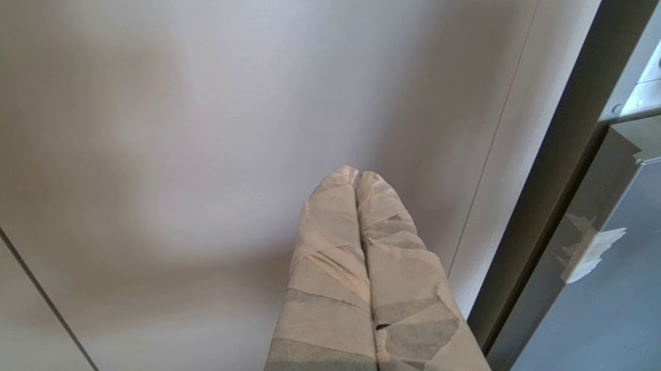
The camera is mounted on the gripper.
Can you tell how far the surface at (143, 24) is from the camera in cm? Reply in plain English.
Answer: Around 32.0 centimetres.
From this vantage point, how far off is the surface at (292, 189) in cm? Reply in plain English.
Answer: It's about 46.7 centimetres away.
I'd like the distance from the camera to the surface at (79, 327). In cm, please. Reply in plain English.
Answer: The depth is 49.6 centimetres.
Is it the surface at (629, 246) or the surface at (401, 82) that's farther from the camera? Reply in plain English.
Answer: The more distant is the surface at (629, 246).
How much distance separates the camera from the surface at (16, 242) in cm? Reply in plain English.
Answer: 39.6 centimetres, roughly.
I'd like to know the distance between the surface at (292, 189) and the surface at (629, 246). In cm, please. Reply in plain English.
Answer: Straight line: 42.7 centimetres.
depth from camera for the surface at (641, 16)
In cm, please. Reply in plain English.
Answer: Somewhere near 46.0 centimetres.
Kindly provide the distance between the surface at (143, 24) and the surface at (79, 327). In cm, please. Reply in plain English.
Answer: About 34.0 centimetres, straight-line.
